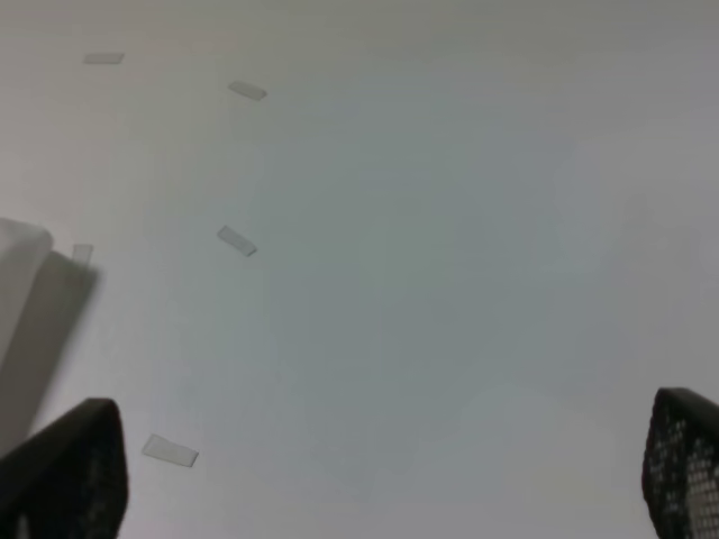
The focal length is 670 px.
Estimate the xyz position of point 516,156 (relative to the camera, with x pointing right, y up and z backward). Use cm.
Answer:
(11.1, 8.2, -47.4)

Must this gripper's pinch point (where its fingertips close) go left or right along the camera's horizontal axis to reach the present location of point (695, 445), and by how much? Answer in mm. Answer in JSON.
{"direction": "right", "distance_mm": 47}

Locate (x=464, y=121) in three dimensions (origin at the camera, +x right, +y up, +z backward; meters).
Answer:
(0.079, 0.112, -0.496)

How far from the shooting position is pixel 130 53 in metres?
0.561

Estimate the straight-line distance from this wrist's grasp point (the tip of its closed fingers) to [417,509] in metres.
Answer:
0.241

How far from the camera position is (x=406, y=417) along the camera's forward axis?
37.1cm

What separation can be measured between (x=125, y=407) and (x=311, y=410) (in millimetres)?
105

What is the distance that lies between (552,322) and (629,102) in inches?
7.91

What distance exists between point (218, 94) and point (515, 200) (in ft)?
0.795

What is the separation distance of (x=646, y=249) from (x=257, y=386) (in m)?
0.252

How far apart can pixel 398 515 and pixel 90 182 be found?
12.30 inches

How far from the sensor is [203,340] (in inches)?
15.92

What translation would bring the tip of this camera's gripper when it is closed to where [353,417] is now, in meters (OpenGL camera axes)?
(-0.006, -0.048, -0.253)

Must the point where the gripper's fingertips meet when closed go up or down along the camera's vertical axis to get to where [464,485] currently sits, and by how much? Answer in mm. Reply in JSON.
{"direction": "down", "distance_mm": 77}

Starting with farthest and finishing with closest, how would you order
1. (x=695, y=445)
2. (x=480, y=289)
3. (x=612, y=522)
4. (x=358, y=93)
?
(x=358, y=93), (x=480, y=289), (x=612, y=522), (x=695, y=445)

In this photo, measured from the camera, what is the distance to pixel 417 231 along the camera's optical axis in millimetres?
442

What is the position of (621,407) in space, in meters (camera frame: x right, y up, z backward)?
(0.143, -0.071, -0.368)

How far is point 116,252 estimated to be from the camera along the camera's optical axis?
445 mm

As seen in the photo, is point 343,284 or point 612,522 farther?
point 343,284

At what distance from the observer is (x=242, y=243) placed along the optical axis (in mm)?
444

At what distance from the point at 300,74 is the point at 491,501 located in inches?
13.81

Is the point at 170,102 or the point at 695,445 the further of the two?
the point at 170,102

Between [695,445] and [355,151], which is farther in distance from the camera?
[355,151]

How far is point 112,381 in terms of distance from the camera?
393 mm

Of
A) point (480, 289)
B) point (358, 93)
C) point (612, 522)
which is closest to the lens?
point (612, 522)

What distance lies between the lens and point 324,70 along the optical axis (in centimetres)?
53.7

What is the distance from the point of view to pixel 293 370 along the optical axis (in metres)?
0.390
